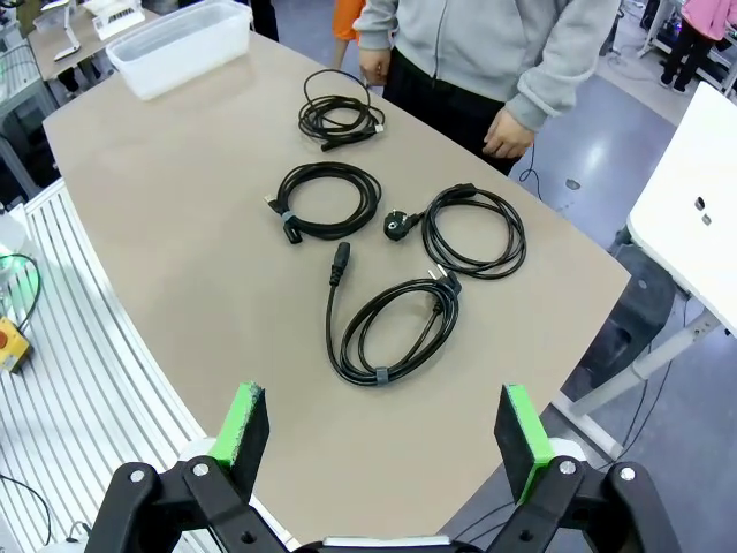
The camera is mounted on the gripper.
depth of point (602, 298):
553mm
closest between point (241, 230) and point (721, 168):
point (241, 230)
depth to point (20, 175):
1418mm
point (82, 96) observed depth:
804mm
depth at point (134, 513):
71mm
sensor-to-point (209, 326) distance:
506mm
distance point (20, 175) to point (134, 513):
2185mm
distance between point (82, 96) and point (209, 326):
816mm
